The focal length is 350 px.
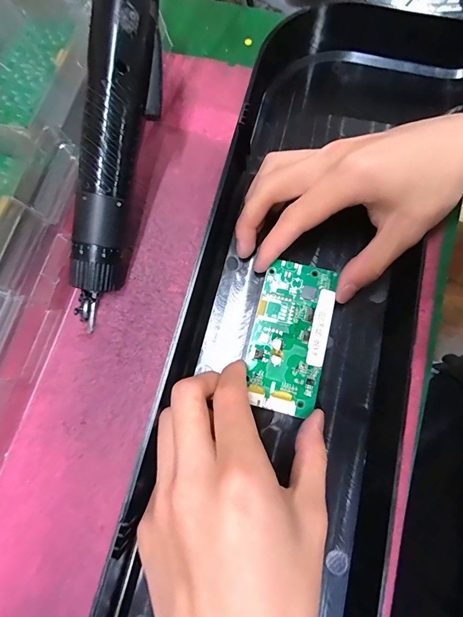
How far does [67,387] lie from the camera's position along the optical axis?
0.24 metres

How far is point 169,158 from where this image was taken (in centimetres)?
27.1

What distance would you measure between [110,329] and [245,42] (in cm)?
27.9

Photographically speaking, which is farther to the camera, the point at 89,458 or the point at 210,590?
the point at 89,458

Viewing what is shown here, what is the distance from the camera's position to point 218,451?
0.16 m

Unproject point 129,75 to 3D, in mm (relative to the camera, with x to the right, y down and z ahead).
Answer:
(-61, -141, 205)

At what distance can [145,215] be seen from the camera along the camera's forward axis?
0.863 feet

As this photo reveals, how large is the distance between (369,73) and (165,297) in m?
0.25

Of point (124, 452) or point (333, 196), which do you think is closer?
point (333, 196)

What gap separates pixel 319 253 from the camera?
24.1cm

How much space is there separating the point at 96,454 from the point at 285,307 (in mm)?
151

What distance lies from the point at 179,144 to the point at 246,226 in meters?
0.11

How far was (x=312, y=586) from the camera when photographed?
0.15 m

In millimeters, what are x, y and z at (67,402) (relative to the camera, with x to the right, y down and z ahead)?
(-108, 62, 236)

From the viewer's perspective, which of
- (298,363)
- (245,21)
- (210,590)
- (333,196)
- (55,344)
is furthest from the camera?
(245,21)

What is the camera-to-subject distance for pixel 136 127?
21.5cm

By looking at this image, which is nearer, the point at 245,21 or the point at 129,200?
the point at 129,200

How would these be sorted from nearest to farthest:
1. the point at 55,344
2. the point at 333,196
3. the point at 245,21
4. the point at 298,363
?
the point at 333,196 → the point at 298,363 → the point at 55,344 → the point at 245,21

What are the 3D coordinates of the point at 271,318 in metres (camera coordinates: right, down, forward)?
(0.027, 0.006, 0.225)

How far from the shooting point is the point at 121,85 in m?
0.20

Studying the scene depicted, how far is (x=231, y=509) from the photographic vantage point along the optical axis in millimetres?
141

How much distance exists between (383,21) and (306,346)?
25.5 cm

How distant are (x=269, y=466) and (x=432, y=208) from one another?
6.60 inches
